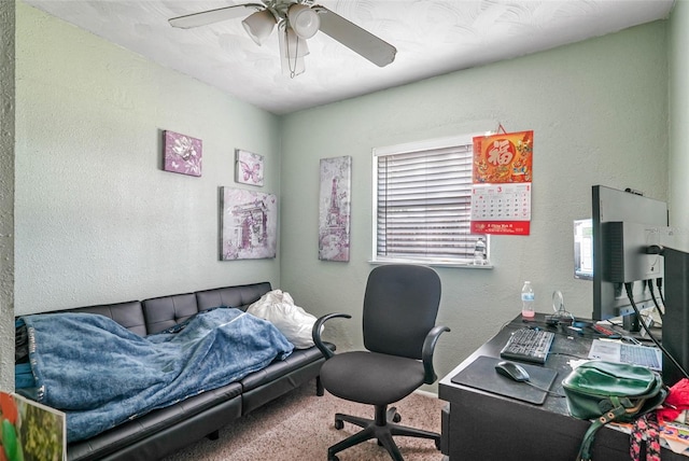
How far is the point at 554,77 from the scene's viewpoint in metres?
2.28

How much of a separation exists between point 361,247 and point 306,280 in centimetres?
73

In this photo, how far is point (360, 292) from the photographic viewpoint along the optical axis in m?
3.09

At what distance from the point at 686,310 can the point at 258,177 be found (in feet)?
10.2

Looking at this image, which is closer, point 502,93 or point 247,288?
point 502,93

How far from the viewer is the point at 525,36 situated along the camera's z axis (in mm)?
2170

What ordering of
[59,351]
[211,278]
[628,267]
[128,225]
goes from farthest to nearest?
[211,278] > [128,225] > [59,351] > [628,267]

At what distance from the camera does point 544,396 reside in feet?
3.28

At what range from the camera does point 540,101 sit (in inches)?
91.6

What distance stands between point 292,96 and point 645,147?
8.76 ft

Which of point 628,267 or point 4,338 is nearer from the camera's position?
point 4,338

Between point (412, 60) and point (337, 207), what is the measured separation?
4.53 ft

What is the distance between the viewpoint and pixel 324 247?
326 centimetres

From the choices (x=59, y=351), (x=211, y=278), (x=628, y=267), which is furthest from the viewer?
(x=211, y=278)

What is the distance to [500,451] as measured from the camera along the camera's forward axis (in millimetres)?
1000

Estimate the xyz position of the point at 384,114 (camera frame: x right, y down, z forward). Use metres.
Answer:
(0.36, -1.03, 2.97)

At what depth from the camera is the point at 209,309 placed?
2629 mm

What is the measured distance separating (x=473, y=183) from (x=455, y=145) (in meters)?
0.34

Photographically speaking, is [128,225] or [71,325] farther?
[128,225]

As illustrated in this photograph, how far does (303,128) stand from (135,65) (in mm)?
1508

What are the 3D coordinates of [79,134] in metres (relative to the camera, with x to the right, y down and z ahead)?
(-1.71, -0.62, 2.16)

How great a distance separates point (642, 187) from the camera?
203 centimetres

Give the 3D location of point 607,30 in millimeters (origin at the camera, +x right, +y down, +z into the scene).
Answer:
(1655, -1255, 2109)
